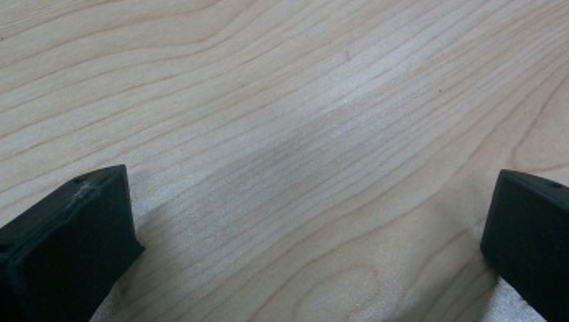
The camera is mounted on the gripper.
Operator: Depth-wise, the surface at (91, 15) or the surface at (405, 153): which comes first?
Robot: surface at (405, 153)
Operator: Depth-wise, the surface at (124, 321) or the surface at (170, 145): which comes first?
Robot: surface at (124, 321)
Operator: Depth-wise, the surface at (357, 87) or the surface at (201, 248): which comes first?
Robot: surface at (201, 248)
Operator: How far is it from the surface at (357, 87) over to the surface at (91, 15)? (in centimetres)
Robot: 10
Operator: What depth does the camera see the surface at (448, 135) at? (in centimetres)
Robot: 11
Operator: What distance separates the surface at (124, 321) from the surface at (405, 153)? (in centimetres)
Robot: 9
